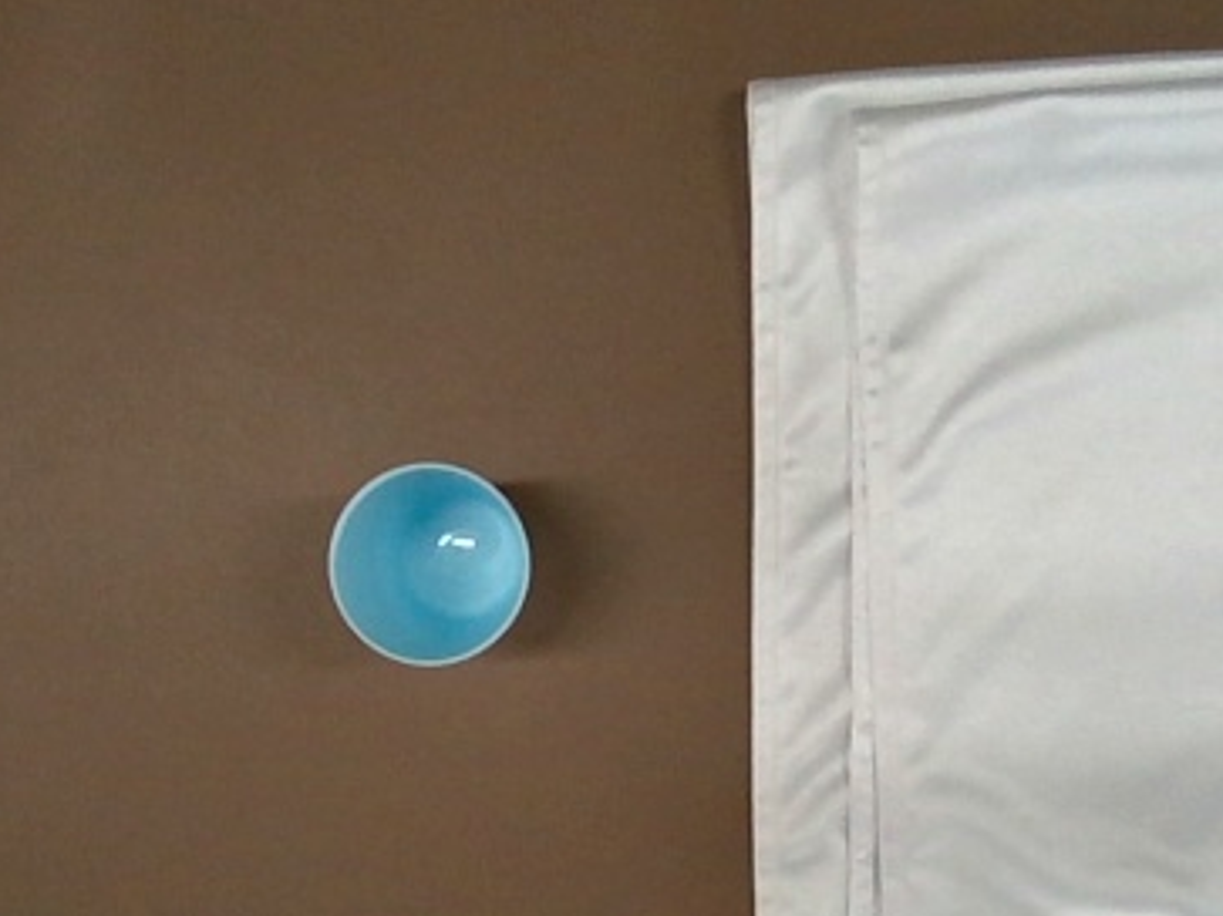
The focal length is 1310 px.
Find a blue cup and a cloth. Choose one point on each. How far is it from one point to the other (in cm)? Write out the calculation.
Blue cup: pixel (429, 550), depth ≈ 57.4 cm
Cloth: pixel (1207, 388), depth ≈ 54.6 cm
Offset in the image plane ≈ 33.6 cm
Depth offset = 57.4 - 54.6 = 2.8 cm
Distance = √(offset in the image plane² + depth offset²) = √(33.6² + 2.8²) = 33.7 cm
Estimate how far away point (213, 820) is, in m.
0.59
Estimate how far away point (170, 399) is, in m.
0.58
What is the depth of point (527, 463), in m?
0.57
